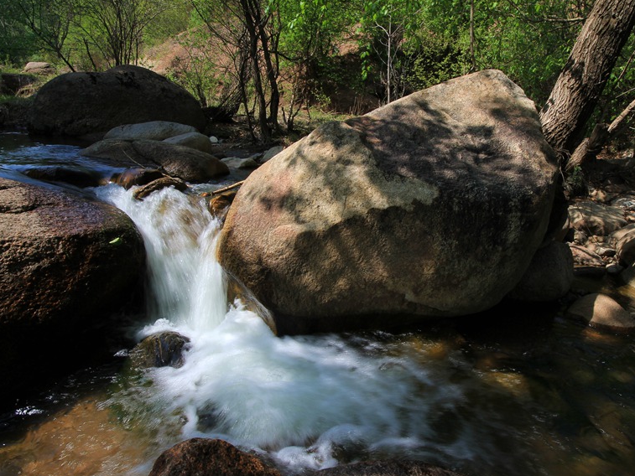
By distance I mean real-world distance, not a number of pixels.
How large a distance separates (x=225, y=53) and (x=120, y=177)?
8.77m

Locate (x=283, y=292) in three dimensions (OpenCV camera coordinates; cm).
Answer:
(-31, 53, 445)

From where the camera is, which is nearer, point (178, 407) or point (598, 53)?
point (178, 407)

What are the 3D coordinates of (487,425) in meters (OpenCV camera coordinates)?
(1.31, 1.44, 3.40)

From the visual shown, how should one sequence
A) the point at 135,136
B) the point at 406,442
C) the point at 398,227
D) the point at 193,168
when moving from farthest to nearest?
1. the point at 135,136
2. the point at 193,168
3. the point at 398,227
4. the point at 406,442

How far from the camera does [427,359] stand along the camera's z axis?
165 inches

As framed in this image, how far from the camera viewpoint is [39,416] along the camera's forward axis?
364 centimetres

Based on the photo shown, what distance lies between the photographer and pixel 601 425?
328 cm

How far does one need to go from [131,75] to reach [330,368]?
38.8 feet

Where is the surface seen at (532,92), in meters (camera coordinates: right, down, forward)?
(5.13, -3.48, 10.47)

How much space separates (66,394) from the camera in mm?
3895

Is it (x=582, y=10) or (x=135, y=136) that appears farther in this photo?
(x=135, y=136)

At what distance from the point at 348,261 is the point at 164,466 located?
2228 millimetres

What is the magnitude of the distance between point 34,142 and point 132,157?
411 centimetres

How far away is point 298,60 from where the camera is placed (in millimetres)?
13347

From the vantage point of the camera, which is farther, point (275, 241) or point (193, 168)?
point (193, 168)

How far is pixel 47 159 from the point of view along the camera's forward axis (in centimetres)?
897

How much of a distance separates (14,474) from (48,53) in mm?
24328

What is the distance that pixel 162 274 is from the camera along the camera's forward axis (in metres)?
5.25

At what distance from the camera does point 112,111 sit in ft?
41.2

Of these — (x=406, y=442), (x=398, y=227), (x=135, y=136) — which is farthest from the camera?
(x=135, y=136)

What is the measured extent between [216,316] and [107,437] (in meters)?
1.82

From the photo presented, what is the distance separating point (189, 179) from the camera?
8.17 metres
